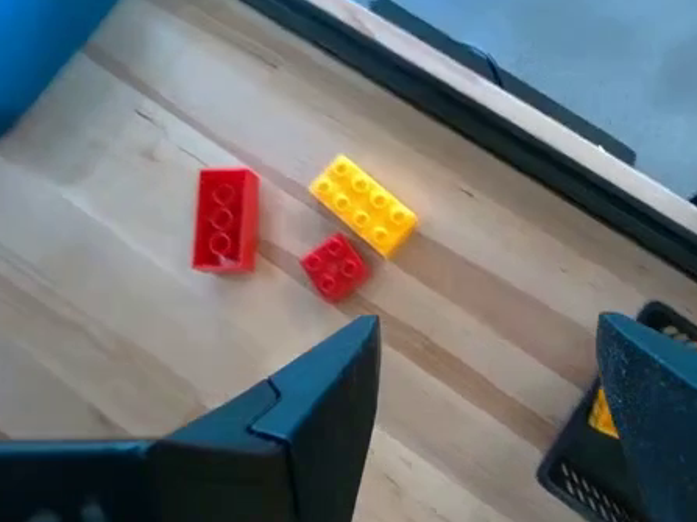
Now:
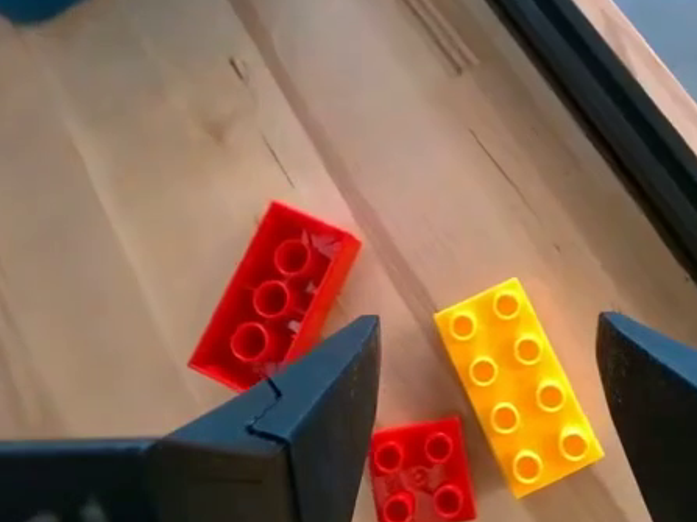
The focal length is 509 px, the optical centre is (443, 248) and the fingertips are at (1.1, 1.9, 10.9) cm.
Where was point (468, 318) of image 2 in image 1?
[325, 182]
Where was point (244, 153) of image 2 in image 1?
[171, 160]
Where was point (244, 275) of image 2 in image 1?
[201, 211]
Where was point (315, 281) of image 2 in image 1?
[240, 201]
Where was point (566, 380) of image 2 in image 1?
[384, 189]
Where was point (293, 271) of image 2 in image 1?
[227, 200]
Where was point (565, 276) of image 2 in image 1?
[371, 147]
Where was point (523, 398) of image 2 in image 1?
[366, 206]
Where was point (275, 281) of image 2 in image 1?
[219, 209]
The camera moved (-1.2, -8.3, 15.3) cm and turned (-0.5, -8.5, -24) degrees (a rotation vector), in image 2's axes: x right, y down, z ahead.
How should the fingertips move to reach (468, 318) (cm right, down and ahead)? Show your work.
Same point in image 1: (325, 182)
Lens distortion: small
Corrected for the turn = (325, 182) rotated by (0.5, 8.5, 24) degrees = (437, 153)
Parallax in y = 153 − 318 = -165 px
Pixels from centre = 153 − 248 = -95 px
Depth = (focal length × move down − pixels from centre × move ahead) ÷ parallax = (509 × (-8.3) − (-95) × 15.3) ÷ (-165) = (-4224.7 − (-1453.5)) ÷ (-165) = -2771.2 ÷ (-165) = 16.8 cm
Right of the camera = (x − centre x) × depth ÷ focal length = (468 − 443) × 16.8 ÷ 509 = 0.8 cm
Down from the camera = (y − centre y) × depth ÷ focal length = (318 − 248) × 16.8 ÷ 509 = 2.3 cm
From the fingertips = (right, down, depth) − fingertips = (0.8, 2.3, 16.8) − (1.1, 1.9, 10.9) = (-0.3, 0.4, 5.9) cm
If I closed now, would that point be between the fingertips? no
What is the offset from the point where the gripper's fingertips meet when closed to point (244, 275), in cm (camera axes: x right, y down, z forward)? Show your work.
Same point in image 1: (201, 211)
Lens distortion: small
Corrected for the turn = (201, 211) rotated by (0.5, 8.5, 24) degrees = (320, 133)
Parallax in y = 133 − 275 = -142 px
Pixels from centre = 133 − 248 = -115 px
Depth = (focal length × move down − pixels from centre × move ahead) ÷ parallax = (509 × (-8.3) − (-115) × 15.3) ÷ (-142) = (-4224.7 − (-1759.5)) ÷ (-142) = -2465.2 ÷ (-142) = 17.4 cm
Right of the camera = (x − centre x) × depth ÷ focal length = (244 − 443) × 17.4 ÷ 509 = -6.8 cm
Down from the camera = (y − centre y) × depth ÷ focal length = (275 − 248) × 17.4 ÷ 509 = 0.9 cm
From the fingertips = (right, down, depth) − fingertips = (-6.8, 0.9, 17.4) − (1.1, 1.9, 10.9) = (-7.9, -1.0, 6.5) cm
If I closed now, would that point be between the fingertips? no
